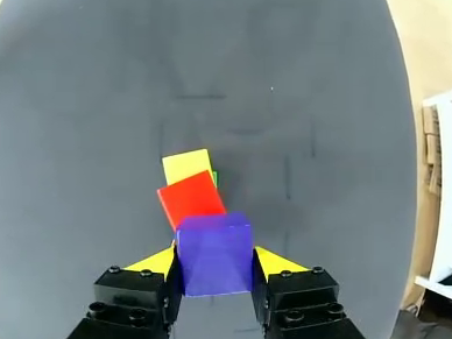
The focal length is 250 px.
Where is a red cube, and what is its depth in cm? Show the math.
Pixel: (190, 199)
Endpoints: (165, 210), (217, 190)
Size in pixels = √((217 − 165)² + (210 − 190)²) = 56 px
Real size ≈ 3.0 cm
Depth = focal length × real size ÷ size in pixels = 250 × 3.0 ÷ 56 = 13.4 cm
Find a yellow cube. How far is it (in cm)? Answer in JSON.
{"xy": [185, 166], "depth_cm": 15.9}
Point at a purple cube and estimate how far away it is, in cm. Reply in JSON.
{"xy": [214, 253], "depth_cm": 9.5}
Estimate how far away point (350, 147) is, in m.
0.27
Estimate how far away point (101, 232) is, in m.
0.23
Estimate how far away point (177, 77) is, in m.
0.25
